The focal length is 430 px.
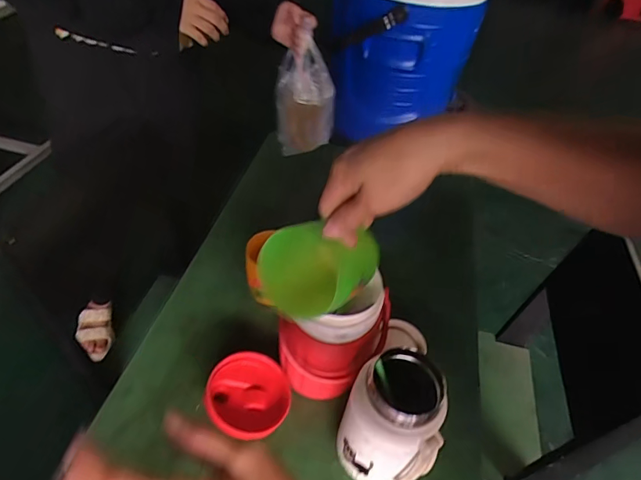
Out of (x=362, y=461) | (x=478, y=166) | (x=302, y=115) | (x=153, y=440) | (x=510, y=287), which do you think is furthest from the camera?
(x=510, y=287)

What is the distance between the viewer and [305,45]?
2.579 ft

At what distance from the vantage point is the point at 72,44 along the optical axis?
71.9 centimetres

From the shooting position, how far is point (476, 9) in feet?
3.07

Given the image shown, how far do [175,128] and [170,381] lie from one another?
0.51 meters

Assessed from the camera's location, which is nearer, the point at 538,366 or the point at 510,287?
the point at 538,366

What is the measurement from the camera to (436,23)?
0.87 metres

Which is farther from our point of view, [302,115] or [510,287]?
[510,287]

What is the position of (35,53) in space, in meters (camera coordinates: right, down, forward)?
(-0.478, -0.314, 0.728)

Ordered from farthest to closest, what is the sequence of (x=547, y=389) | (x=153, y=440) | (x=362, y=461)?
(x=547, y=389), (x=153, y=440), (x=362, y=461)

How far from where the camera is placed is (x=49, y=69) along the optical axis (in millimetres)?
755

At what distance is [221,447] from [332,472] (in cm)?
33.2

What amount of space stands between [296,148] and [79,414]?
92.9cm

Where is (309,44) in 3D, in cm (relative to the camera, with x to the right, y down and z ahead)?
(-2.0, -35.2, 78.3)

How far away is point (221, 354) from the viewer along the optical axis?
63.8 centimetres

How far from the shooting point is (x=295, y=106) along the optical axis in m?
0.83

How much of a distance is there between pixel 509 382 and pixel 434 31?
2.447ft

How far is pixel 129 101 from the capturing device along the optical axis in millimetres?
816

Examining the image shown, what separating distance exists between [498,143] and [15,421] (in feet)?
4.22

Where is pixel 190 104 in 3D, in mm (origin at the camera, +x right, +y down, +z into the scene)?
(-248, -259, 828)

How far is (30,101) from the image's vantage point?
79.8 cm

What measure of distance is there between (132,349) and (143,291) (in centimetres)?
46.9

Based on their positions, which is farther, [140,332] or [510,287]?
[510,287]
